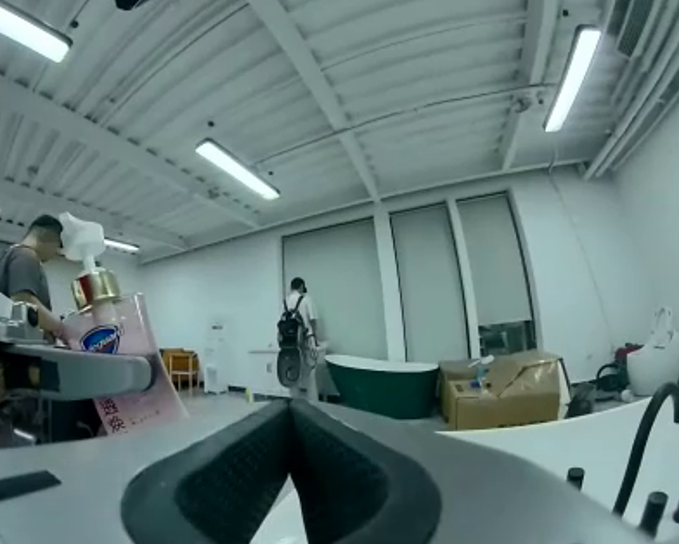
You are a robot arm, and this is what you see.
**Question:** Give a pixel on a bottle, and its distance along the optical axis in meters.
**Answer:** (106, 331), 0.14 m

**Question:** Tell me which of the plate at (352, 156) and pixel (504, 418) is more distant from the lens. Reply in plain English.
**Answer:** The camera can't see the plate from here.

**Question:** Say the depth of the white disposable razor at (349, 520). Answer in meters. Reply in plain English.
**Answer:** This photo doesn't show any white disposable razor.

